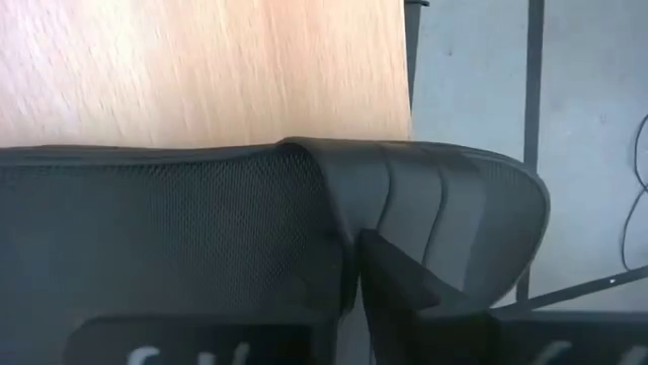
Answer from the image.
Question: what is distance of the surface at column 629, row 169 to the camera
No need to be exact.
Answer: roughly 160 centimeters

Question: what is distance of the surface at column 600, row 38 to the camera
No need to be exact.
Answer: roughly 136 centimeters

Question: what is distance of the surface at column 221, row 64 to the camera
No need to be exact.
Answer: roughly 14 centimeters

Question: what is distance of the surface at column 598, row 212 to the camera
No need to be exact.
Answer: roughly 163 centimeters

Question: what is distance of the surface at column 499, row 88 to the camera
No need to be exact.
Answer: roughly 131 centimeters

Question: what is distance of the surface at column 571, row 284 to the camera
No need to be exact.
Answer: roughly 172 centimeters

